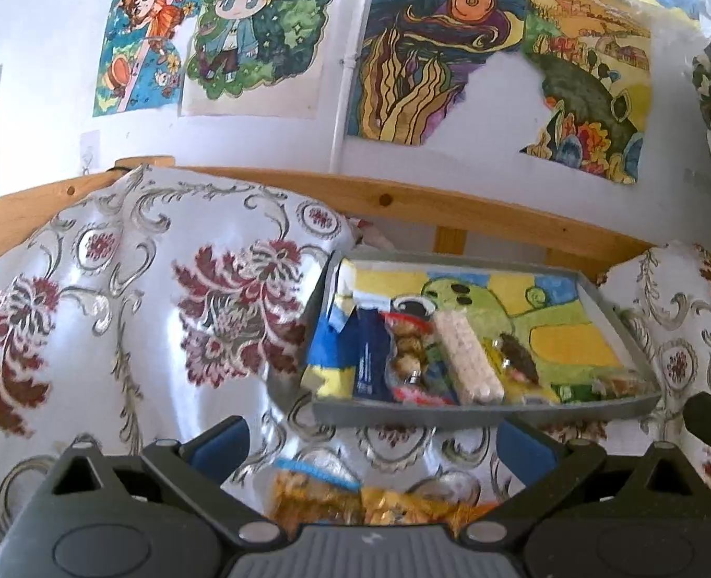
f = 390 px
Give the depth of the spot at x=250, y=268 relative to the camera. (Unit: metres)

0.401m

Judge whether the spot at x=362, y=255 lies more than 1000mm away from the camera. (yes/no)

no

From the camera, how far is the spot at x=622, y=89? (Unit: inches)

19.4in

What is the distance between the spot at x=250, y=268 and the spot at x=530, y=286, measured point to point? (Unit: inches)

14.1in

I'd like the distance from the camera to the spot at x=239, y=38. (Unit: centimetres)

55.5cm

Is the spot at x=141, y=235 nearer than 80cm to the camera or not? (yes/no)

yes

